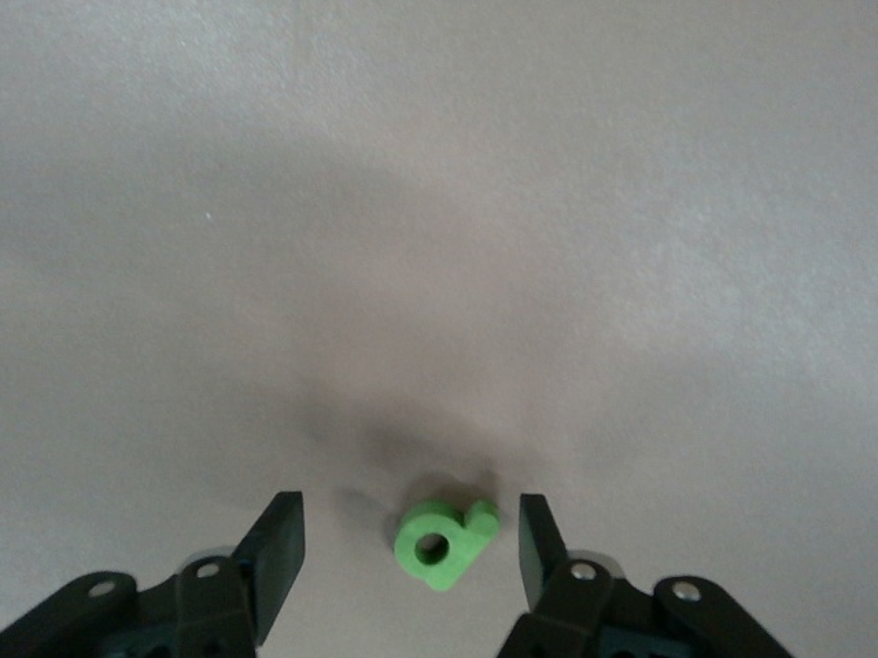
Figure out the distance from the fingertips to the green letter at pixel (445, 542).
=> My estimate: 0.012 metres.
